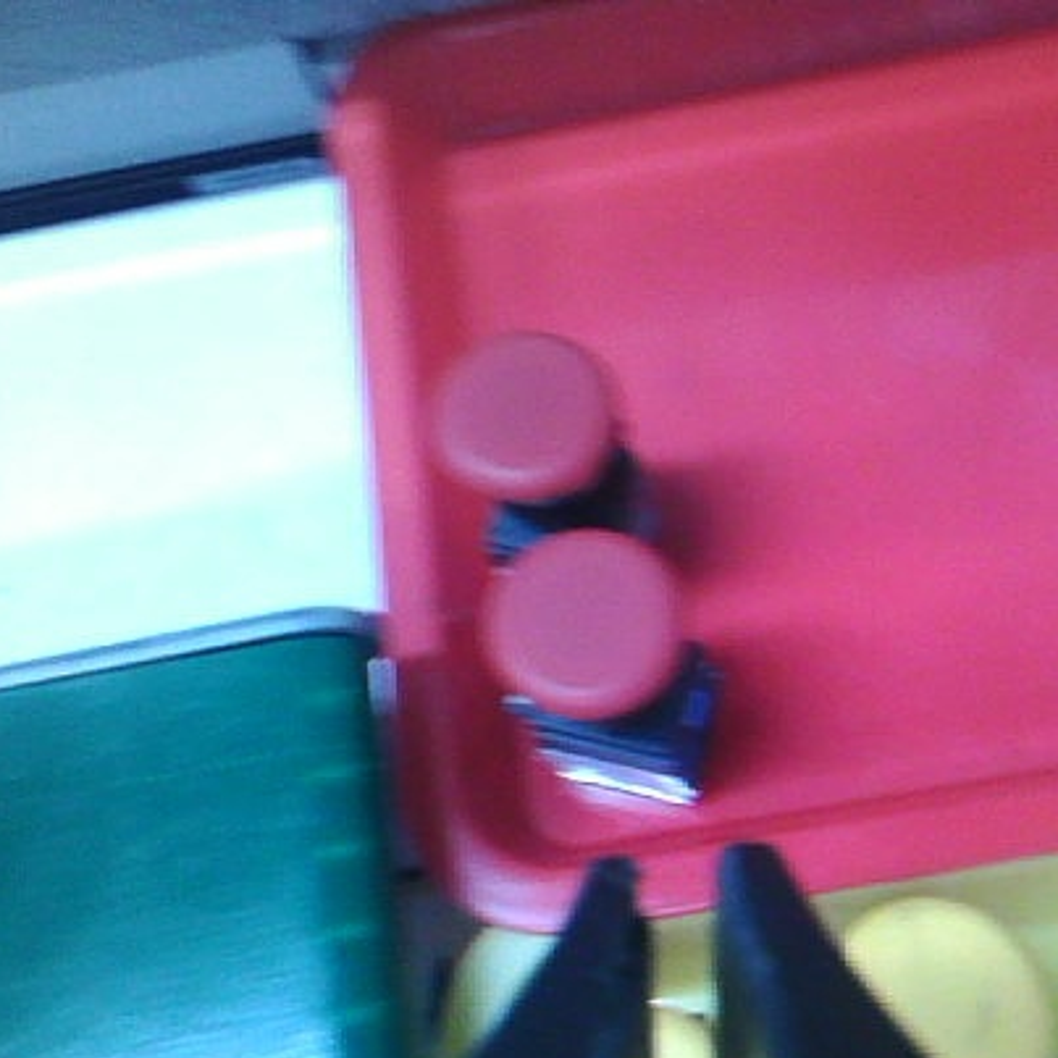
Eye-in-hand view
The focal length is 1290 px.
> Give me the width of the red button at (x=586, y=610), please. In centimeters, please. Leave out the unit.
3.8
